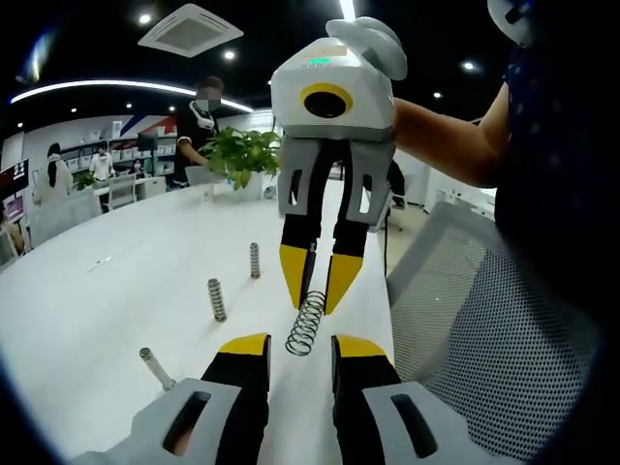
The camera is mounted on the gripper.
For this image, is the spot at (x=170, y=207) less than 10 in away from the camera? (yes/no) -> No
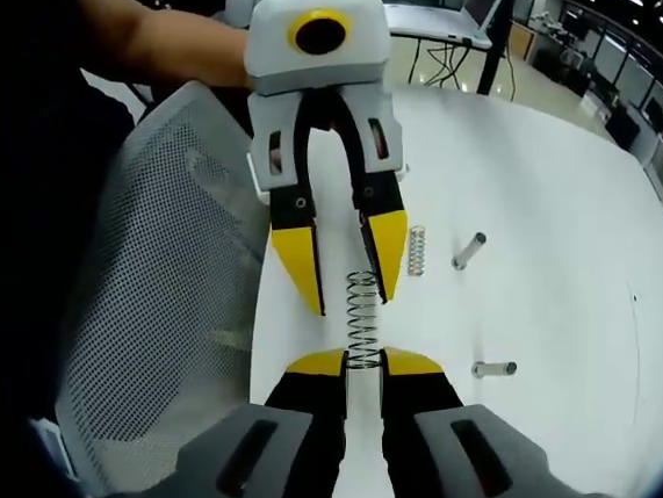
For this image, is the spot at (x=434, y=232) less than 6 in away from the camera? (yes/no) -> No
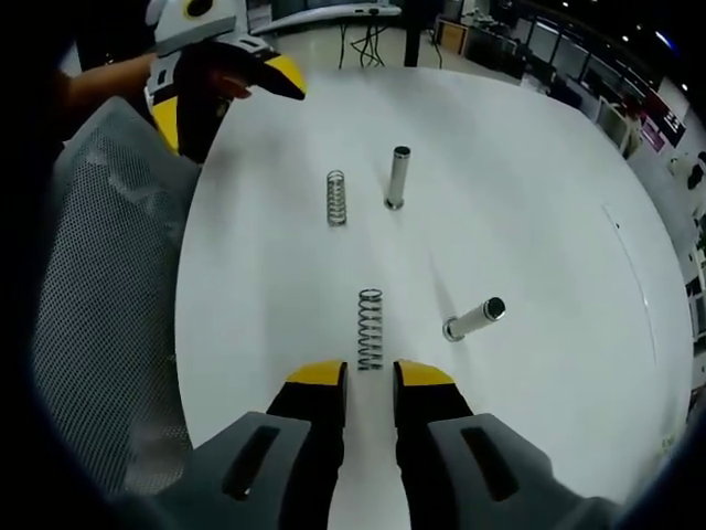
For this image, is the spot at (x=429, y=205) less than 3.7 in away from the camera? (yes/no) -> No
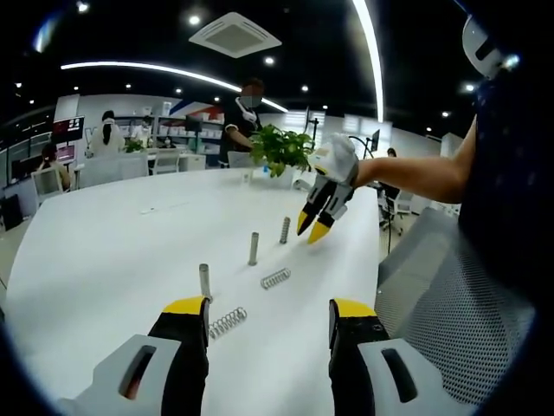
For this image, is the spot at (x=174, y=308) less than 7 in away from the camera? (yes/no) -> Yes
